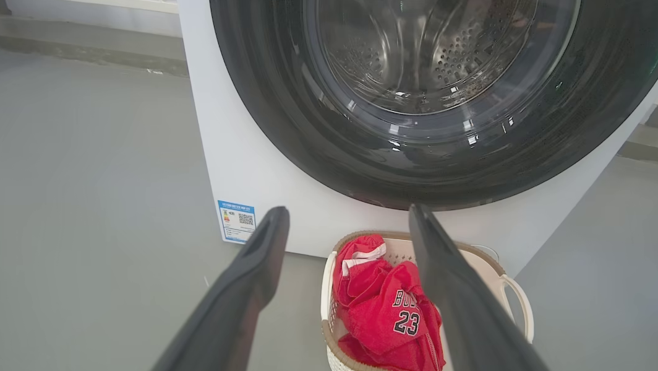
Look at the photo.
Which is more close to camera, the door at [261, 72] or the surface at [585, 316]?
door at [261, 72]

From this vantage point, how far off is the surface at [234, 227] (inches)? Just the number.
24.7

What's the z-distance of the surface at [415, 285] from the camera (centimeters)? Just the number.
43.3

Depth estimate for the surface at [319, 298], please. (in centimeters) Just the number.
59.7

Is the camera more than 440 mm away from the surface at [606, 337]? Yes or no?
yes

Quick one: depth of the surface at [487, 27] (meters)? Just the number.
0.345

